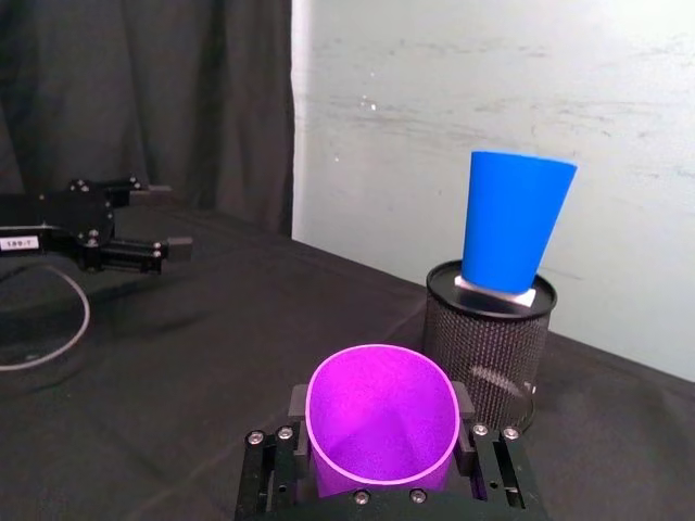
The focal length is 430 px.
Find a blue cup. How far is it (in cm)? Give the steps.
Position in the image: (517, 192)
Edge pixels: (506, 292), (524, 156)
Apparent span = √((524 - 506)² + (292 - 156)²) = 137 px
Actual span ≈ 8.2 cm
Distance = focal length × actual span / apparent span = 430 × 8.2 / 137 = 25.7 cm
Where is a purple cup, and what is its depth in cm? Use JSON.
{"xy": [382, 406], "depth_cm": 16.9}
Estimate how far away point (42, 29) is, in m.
0.620
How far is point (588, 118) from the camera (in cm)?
61.2
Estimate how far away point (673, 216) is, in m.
0.580
